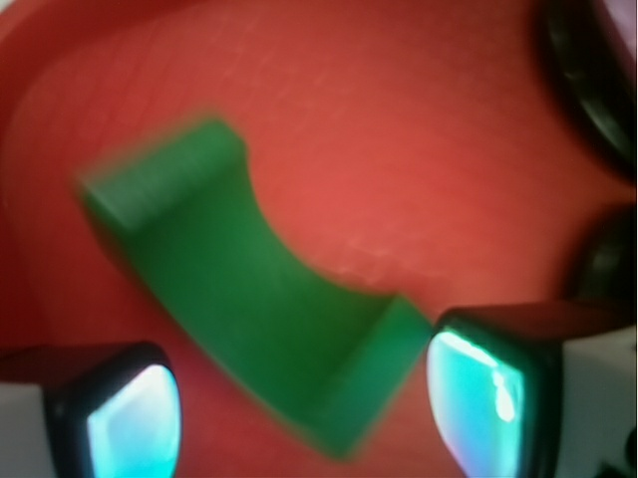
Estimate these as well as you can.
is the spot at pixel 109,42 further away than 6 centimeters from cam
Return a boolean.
True
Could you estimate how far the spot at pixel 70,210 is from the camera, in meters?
0.099 meters
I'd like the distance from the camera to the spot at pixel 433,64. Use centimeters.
11.7 centimeters
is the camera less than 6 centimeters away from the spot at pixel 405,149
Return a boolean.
False
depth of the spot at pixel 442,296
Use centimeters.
10.8 centimeters
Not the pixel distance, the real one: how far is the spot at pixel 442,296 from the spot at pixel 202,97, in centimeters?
10.3 centimeters
